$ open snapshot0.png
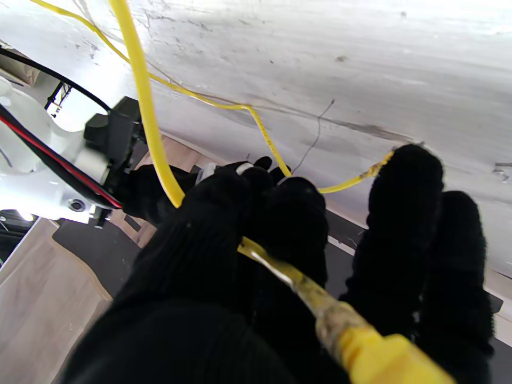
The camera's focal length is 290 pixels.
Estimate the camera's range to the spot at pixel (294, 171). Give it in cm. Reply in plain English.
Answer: I'd say 48.0 centimetres.
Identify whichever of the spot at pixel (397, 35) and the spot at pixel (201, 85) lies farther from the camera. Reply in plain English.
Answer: It would be the spot at pixel (201, 85).
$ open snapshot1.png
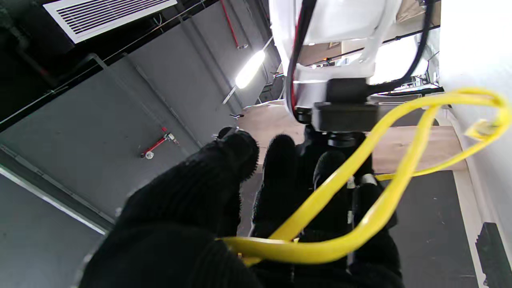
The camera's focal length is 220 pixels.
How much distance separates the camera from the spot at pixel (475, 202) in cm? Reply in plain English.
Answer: 56.5 centimetres from the camera.
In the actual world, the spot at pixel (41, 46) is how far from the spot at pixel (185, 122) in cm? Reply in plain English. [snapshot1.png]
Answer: It comes to 132.4 centimetres.
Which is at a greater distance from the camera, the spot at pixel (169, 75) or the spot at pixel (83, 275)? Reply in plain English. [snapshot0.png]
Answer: The spot at pixel (83, 275), it's more distant.
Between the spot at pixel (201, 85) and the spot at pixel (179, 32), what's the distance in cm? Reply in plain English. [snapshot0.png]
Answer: The distance is about 8.9 centimetres.
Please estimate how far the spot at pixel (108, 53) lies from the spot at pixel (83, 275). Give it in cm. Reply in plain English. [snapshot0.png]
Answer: ~80.1 centimetres
